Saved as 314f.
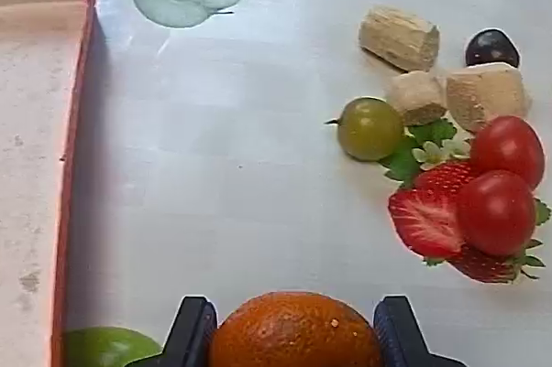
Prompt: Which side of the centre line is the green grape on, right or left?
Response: Right.

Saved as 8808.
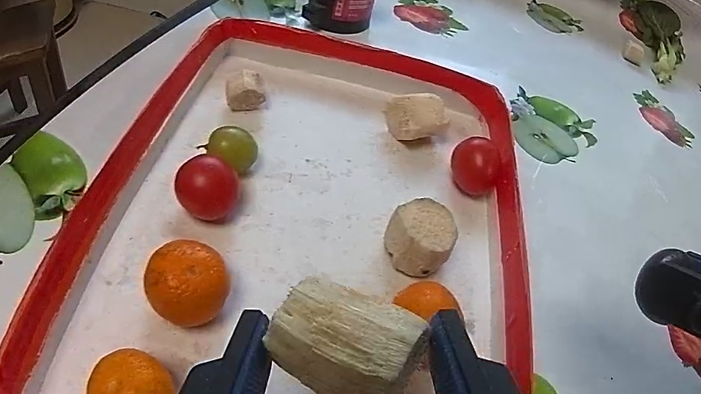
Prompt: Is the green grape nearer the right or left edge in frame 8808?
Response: Left.

